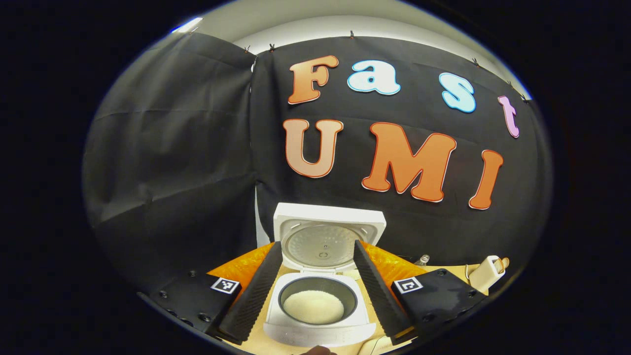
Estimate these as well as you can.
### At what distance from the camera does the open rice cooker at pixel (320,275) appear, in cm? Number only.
37.9

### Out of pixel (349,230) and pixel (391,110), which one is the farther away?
pixel (391,110)

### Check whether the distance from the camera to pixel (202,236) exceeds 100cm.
No.

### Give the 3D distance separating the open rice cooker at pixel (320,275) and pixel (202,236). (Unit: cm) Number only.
63.8

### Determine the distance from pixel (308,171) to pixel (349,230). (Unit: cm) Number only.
52.5

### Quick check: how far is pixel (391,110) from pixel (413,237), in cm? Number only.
60.4

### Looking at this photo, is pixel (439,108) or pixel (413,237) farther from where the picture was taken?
pixel (413,237)

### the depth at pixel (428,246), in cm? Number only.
50.0

